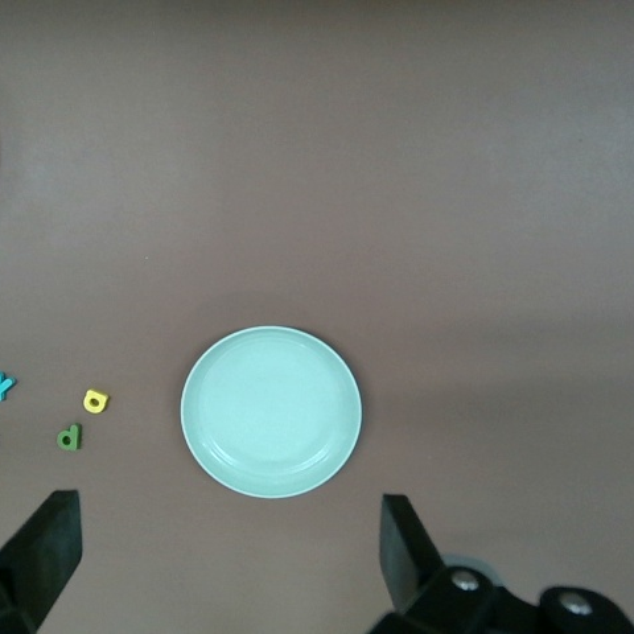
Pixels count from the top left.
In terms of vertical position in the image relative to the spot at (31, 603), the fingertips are further up.
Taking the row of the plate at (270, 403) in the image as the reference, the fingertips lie below it.
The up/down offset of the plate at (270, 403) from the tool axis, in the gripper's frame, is 8.4 cm down.
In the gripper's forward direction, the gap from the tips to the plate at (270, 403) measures 41.0 cm.
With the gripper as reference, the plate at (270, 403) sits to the right.
